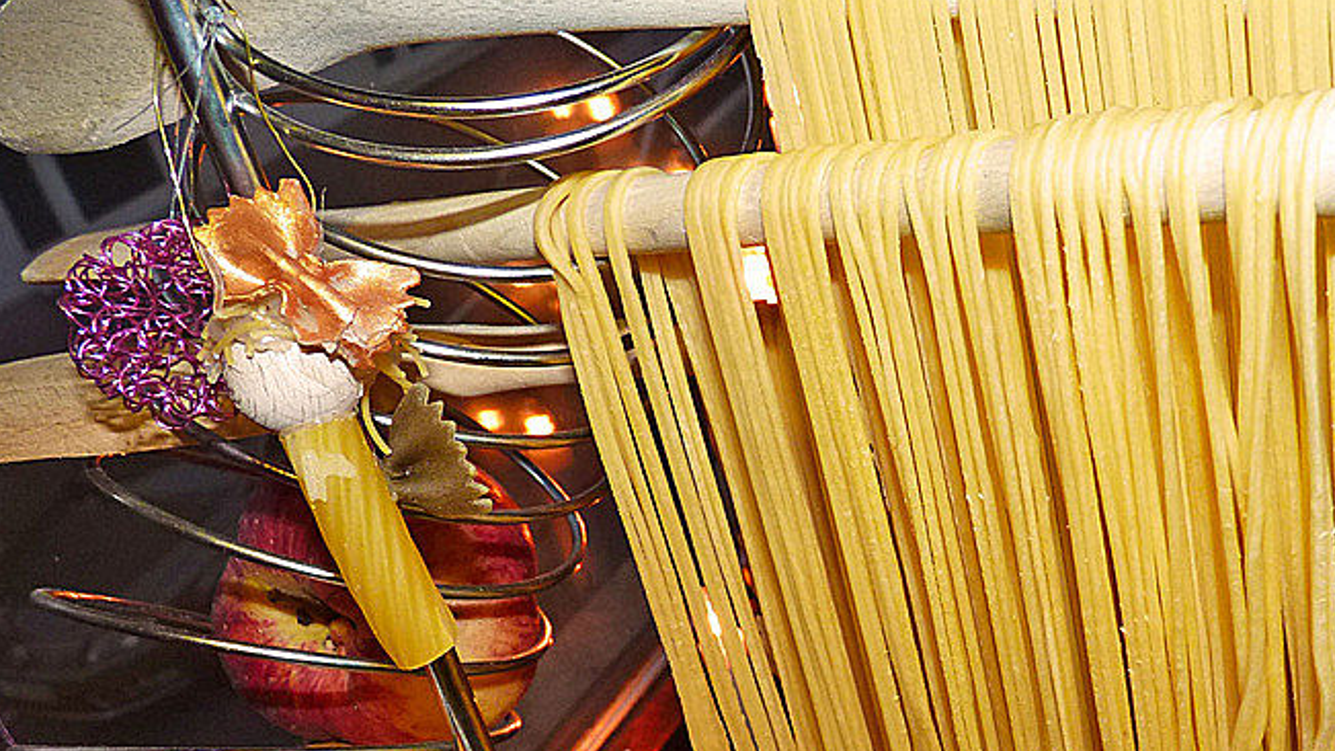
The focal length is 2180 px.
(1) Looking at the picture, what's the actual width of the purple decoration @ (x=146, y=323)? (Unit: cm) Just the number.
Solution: 3.6
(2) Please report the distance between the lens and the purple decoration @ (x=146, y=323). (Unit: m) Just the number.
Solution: 0.391
